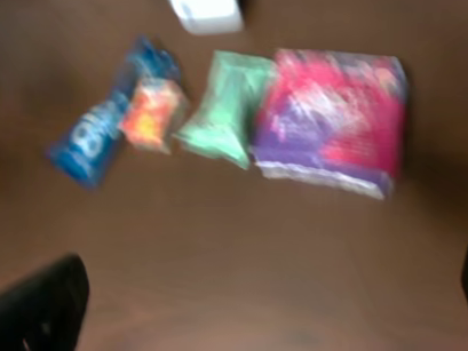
fingertips → the blue packet at pixel (80, 154) ... 15.8 inches
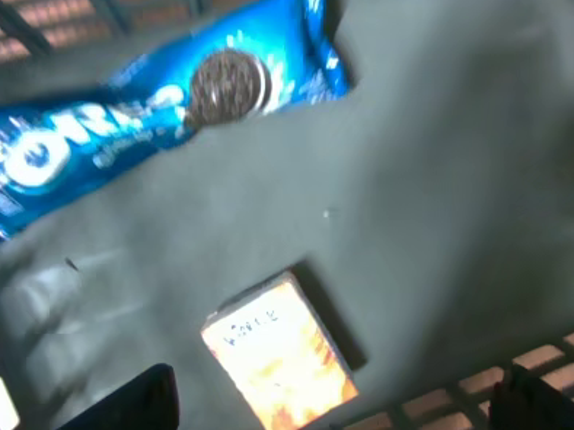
fingertips → the blue packet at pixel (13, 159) ... 7.4 inches
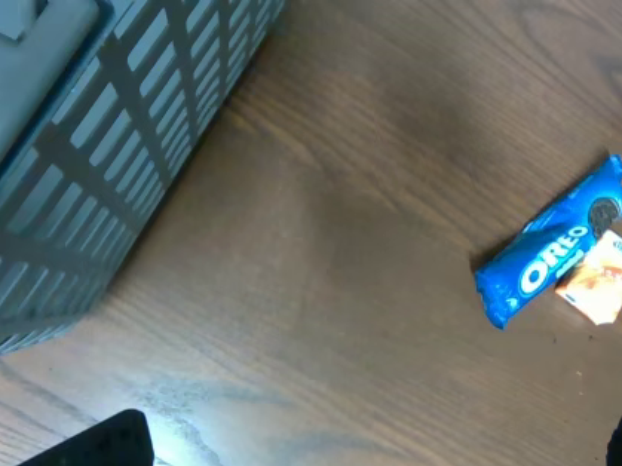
fingertips → the blue packet ... 14.2 inches
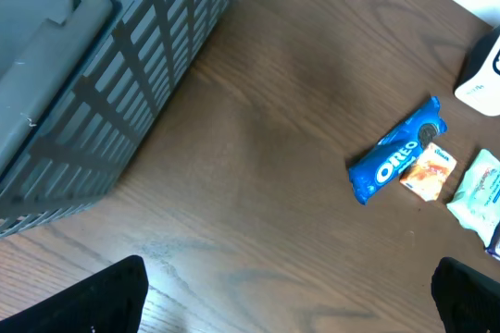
fingertips → the blue packet at pixel (398, 149) ... 14.1 inches
